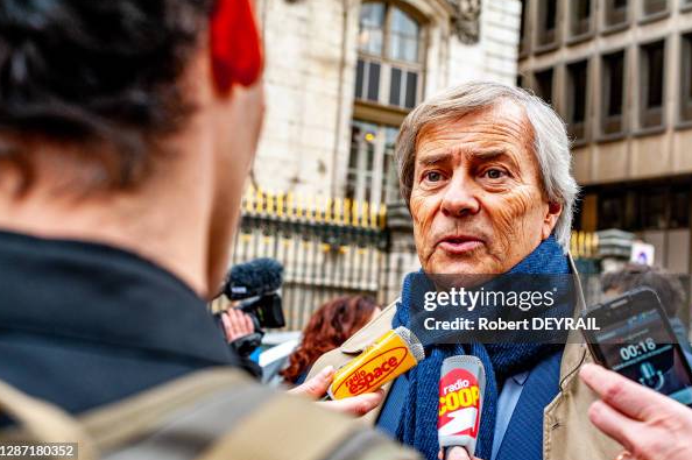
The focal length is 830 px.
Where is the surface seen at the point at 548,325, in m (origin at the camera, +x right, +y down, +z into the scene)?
(0.57, 0.27, 2.37)

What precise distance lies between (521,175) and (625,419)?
1083 mm

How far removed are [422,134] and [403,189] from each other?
0.93ft

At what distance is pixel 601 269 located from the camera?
611 inches

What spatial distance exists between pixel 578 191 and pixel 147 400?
2.19 metres

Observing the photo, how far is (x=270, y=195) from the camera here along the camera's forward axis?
44.7 ft

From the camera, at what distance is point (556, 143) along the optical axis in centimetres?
251

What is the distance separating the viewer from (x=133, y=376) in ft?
2.64

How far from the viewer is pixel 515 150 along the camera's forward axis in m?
2.44

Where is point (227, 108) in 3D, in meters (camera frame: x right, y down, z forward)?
(-0.14, -0.14, 0.97)

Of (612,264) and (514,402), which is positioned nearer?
(514,402)

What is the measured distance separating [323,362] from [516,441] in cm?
70

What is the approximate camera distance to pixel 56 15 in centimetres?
85

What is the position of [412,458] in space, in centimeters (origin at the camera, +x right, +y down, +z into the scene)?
(7, 23, 84)

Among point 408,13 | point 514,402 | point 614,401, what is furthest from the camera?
point 408,13

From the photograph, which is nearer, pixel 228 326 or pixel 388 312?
pixel 388 312

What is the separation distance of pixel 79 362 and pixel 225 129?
321 millimetres

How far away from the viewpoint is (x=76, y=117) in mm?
846

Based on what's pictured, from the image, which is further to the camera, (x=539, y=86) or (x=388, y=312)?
(x=539, y=86)

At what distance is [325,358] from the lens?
2.65 metres

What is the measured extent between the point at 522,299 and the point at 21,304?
1796 millimetres

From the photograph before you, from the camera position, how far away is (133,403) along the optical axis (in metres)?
0.79

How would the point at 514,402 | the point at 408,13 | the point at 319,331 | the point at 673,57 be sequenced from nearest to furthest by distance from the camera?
the point at 514,402 < the point at 319,331 < the point at 408,13 < the point at 673,57
